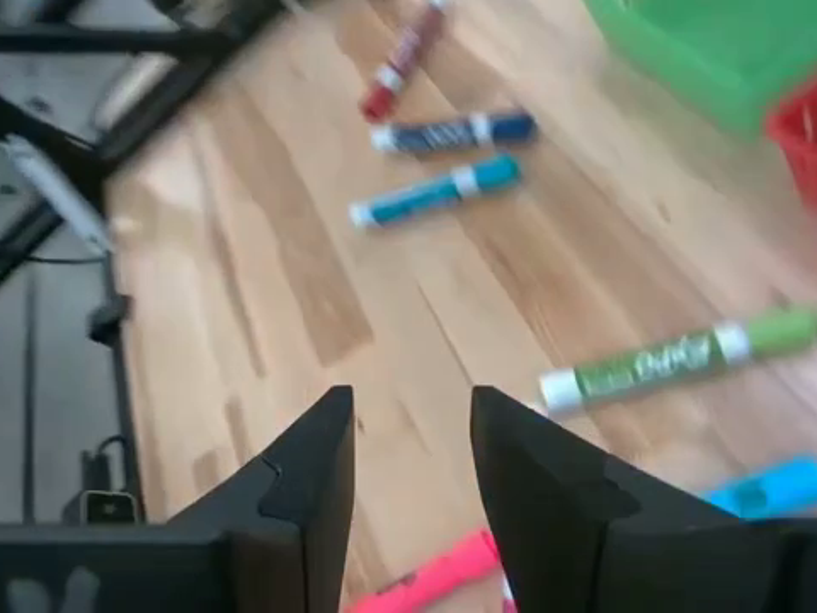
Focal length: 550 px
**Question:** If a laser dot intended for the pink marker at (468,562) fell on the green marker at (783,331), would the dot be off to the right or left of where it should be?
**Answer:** right

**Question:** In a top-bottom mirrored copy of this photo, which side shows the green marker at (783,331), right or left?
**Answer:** right

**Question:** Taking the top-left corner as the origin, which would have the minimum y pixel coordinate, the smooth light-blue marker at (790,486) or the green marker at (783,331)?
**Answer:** the green marker

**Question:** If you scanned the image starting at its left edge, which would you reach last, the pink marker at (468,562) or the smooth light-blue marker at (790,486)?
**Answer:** the smooth light-blue marker

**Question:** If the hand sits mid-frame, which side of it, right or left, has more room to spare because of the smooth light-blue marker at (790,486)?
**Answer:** left

